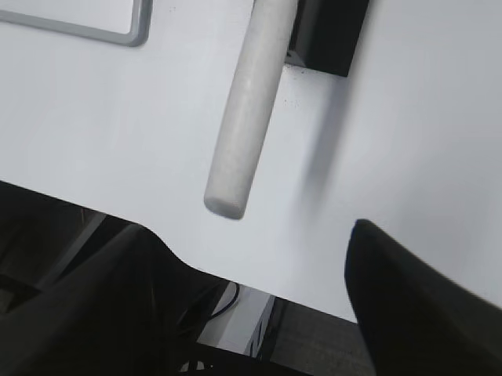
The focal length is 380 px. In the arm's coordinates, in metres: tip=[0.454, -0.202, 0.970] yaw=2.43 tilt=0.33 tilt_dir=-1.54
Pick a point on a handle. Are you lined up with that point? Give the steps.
Handle: at (255, 85)
Going straight down, the gripper lands at: (298, 162)
Error right in the image ≈ -0.006 m
Error up in the image ≈ 0.054 m
Image right, in the arm's axes = (cos(yaw), sin(yaw)) = (cos(2.43), sin(2.43)) = (-0.757, 0.653)
Image up, in the arm's axes = (-sin(yaw), cos(yaw)) = (-0.653, -0.757)
Move = error right * image right + error up * image up = -0.006 * (-0.757, 0.653) + 0.054 * (-0.653, -0.757) = (-0.031, -0.045) m
Target = tip + move = (0.454, -0.202) + (-0.031, -0.045) = (0.423, -0.247) m
Distance to move = sqrt((-0.031)^2 + (-0.045)^2) = 0.055 m
Lined up (within 0.02 m)? 0.055 >= 0.02, so no
